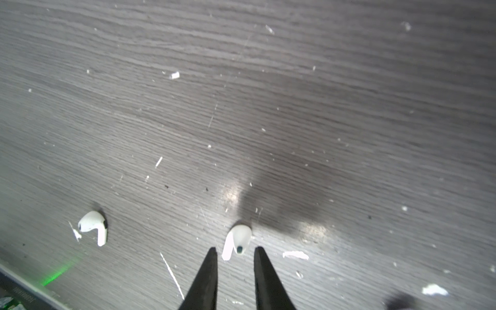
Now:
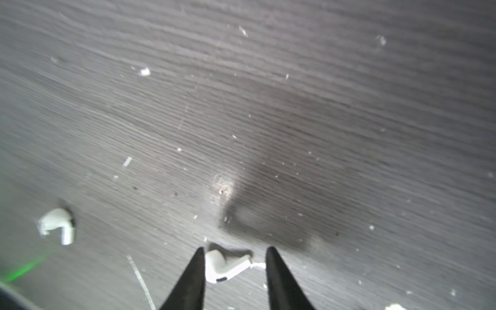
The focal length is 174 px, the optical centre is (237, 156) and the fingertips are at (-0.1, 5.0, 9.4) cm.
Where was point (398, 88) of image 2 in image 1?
[425, 70]
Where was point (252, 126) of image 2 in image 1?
[280, 118]
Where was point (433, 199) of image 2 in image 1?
[466, 175]
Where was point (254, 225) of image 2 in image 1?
[285, 214]
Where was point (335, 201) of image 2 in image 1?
[366, 185]
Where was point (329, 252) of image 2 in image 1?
[362, 236]
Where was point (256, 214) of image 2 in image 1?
[287, 203]
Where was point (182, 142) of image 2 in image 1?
[212, 139]
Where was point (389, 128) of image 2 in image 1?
[418, 109]
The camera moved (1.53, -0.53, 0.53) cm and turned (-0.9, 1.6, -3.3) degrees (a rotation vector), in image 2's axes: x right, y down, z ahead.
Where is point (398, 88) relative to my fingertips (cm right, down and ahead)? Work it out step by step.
In image 1: (425, 70)
Lens distortion: small
Without the rotation = (425, 70) rotated by (0.9, -1.6, 3.3) degrees = (421, 80)
Parallax in x = 421 − 398 = 23 px
Pixels from centre = 421 − 237 = 184 px
Depth = (focal length × move right − pixels from centre × move ahead) ÷ parallax = (174 × 1.53 − 184 × 0.53) ÷ 23 = (266.22 − 97.52) ÷ 23 = 168.7 ÷ 23 = 7.3 cm
Right of the camera ≈ 6.8 cm
Down from the camera ≈ -2.7 cm
Offset = (right, down, depth) − fingertips = (6.8, -2.7, 7.3) − (-0.1, 5.0, 9.4) = (6.9, -7.7, -2.1) cm
Would the fingertips close on that exact spot? no
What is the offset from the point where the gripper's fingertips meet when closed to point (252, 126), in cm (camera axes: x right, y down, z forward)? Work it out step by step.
In image 1: (280, 118)
Lens distortion: small
Without the rotation = (280, 118) rotated by (0.9, -1.6, 3.3) degrees = (277, 118)
Parallax in x = 277 − 252 = 25 px
Pixels from centre = 277 − 237 = 40 px
Depth = (focal length × move right − pixels from centre × move ahead) ÷ parallax = (174 × 1.53 − 40 × 0.53) ÷ 25 = (266.22 − 21.2) ÷ 25 = 245.02 ÷ 25 = 9.8 cm
Right of the camera = (x − centre x) × depth ÷ focal length = (252 − 237) × 9.8 ÷ 174 = 0.8 cm
Down from the camera = (y − centre y) × depth ÷ focal length = (126 − 156) × 9.8 ÷ 174 = -1.7 cm
Offset = (right, down, depth) − fingertips = (0.8, -1.7, 9.8) − (-0.1, 5.0, 9.4) = (0.9, -6.7, 0.4) cm
Would the fingertips close on that exact spot? no
